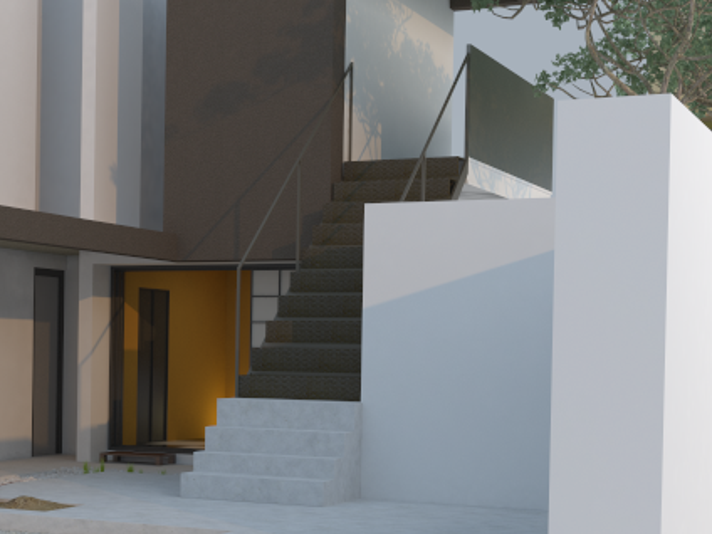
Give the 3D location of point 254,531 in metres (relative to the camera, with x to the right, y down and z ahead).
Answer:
(-0.62, 1.62, 9.01)

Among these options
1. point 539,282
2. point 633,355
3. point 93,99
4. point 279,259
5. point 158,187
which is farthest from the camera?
point 158,187

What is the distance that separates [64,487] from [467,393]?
10.6 feet

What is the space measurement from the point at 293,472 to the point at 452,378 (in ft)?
4.50

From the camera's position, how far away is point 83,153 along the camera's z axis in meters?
15.2

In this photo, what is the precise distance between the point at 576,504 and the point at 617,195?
137cm

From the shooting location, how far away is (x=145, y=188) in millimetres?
17812

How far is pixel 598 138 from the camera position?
673cm

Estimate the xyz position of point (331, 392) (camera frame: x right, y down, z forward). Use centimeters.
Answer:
(-19, 98, 1162)

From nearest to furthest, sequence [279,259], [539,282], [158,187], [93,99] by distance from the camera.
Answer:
[539,282], [279,259], [93,99], [158,187]

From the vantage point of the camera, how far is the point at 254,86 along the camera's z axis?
1419 cm

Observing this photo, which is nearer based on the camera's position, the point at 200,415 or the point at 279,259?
the point at 279,259

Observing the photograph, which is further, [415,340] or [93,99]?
[93,99]

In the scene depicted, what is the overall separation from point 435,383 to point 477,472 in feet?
2.39

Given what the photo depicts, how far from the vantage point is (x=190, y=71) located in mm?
14437

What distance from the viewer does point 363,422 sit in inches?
446

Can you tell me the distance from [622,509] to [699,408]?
1100 millimetres

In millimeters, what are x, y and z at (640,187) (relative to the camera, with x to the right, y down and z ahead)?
(1221, -338, 6653)

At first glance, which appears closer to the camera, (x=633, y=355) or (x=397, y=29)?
(x=633, y=355)

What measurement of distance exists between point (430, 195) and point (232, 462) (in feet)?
11.7

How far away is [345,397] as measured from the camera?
1158 centimetres

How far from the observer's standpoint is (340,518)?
9.90 m

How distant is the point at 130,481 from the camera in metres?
12.2
